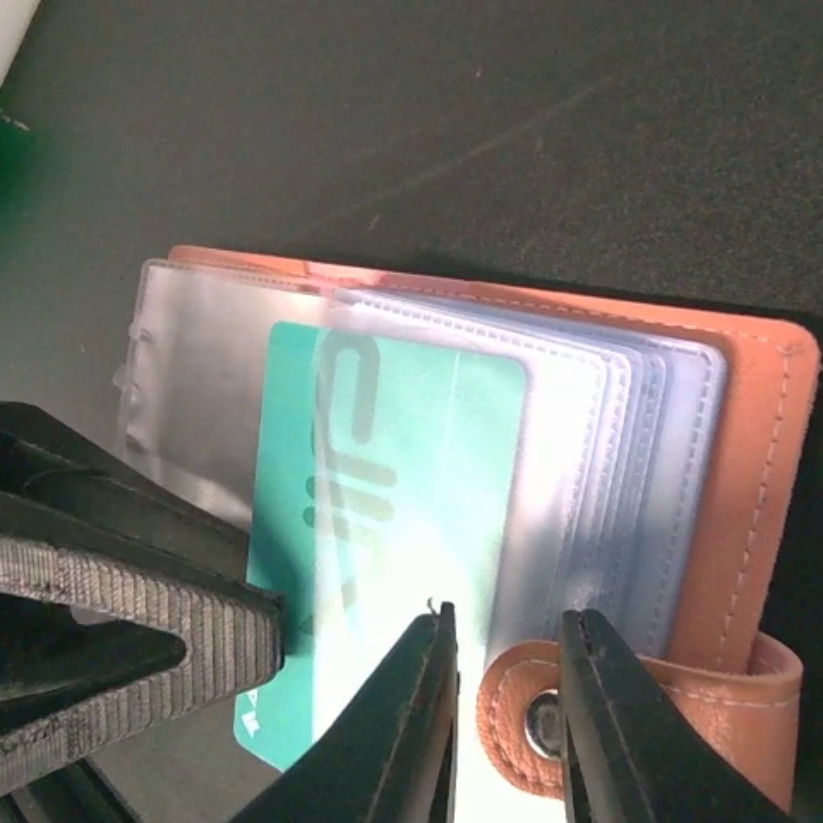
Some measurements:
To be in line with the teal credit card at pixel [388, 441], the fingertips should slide 2.0 centimetres to the left.
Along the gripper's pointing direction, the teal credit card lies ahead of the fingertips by 2.7 centimetres.
